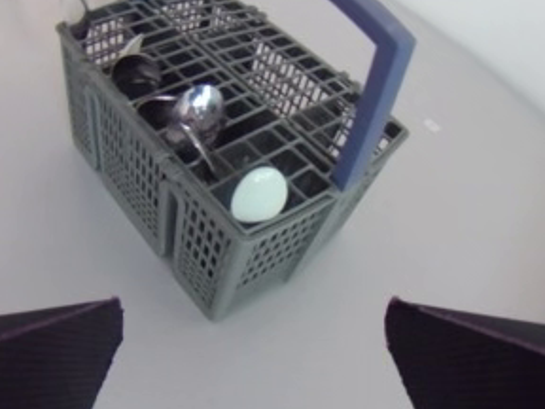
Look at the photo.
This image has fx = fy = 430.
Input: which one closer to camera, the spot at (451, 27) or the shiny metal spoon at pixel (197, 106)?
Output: The shiny metal spoon at pixel (197, 106)
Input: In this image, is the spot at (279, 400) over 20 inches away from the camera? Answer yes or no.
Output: No
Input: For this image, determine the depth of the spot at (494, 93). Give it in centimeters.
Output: 60.1 centimeters
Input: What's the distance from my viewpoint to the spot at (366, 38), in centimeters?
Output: 58.9 centimeters
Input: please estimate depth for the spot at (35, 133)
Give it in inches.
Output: 13.8 inches
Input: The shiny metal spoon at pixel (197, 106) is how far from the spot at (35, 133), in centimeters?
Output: 23.4 centimeters
